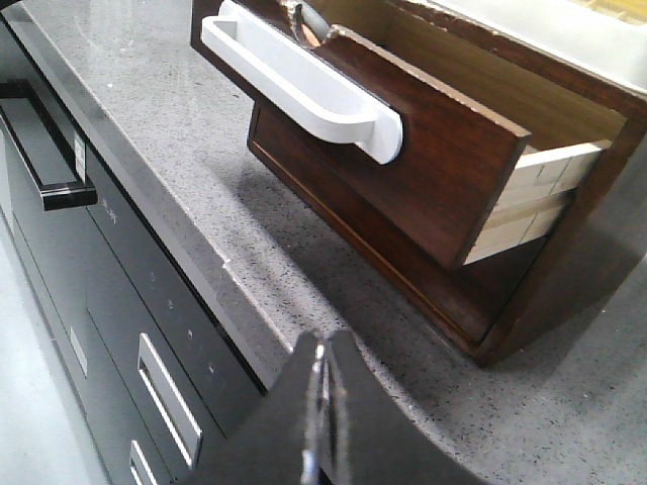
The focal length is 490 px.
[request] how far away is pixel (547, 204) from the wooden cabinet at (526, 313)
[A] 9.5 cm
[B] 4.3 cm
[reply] [A]
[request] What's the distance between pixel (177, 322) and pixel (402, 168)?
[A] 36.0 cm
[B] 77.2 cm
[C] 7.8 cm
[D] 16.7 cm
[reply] [A]
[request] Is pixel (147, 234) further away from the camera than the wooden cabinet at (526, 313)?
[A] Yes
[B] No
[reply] [A]
